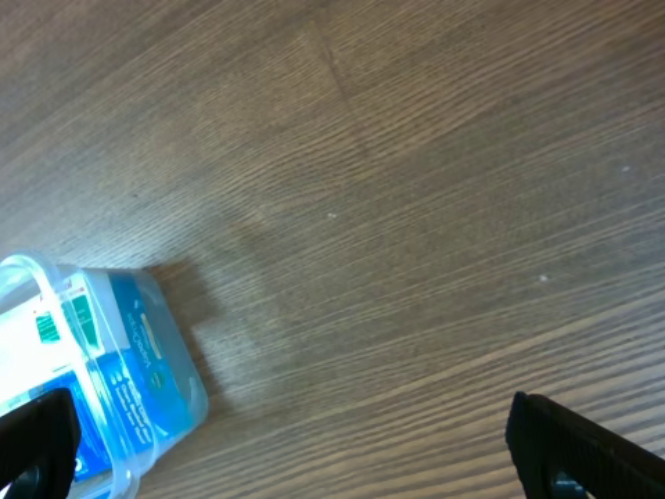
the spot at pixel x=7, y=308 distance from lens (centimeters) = 24.6
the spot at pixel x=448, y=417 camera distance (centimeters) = 25.7
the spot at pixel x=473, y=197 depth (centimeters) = 25.5
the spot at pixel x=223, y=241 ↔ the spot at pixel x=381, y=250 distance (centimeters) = 10.2
